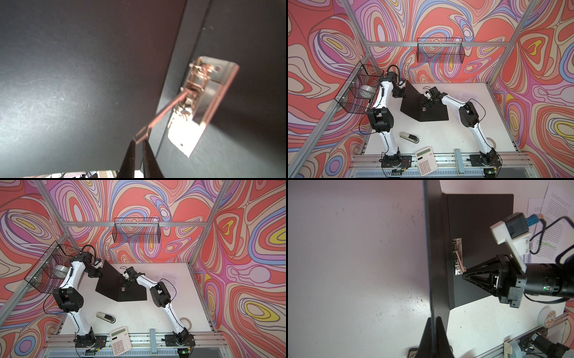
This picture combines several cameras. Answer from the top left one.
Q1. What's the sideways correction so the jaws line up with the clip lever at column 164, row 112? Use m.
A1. Around 0.031 metres to the right.

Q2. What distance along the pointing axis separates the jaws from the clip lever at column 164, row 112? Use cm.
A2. 2.9 centimetres along the approach axis.

